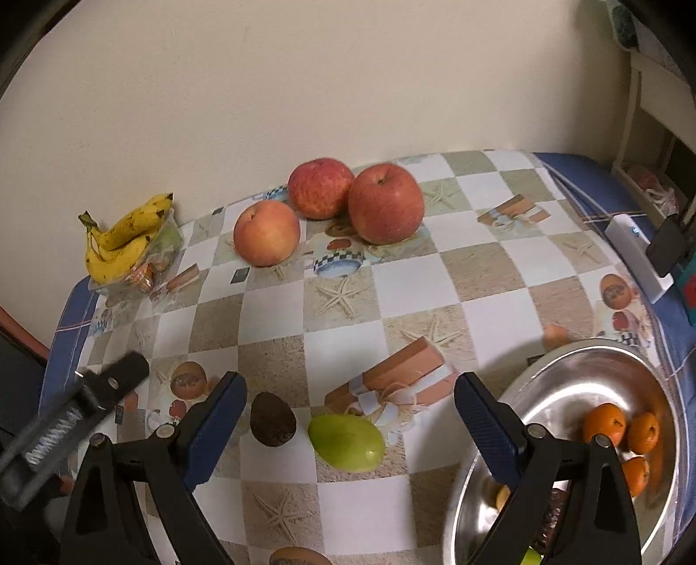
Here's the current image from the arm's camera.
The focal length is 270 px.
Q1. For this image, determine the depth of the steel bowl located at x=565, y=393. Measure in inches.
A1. 5.8 inches

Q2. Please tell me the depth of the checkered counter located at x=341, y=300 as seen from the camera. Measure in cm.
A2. 24.0 centimetres

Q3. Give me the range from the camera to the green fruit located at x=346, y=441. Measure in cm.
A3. 14.4 centimetres

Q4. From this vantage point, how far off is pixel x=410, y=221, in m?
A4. 0.244 metres

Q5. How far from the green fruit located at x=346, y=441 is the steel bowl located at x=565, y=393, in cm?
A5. 17.4 centimetres

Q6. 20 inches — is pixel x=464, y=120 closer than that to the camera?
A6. yes

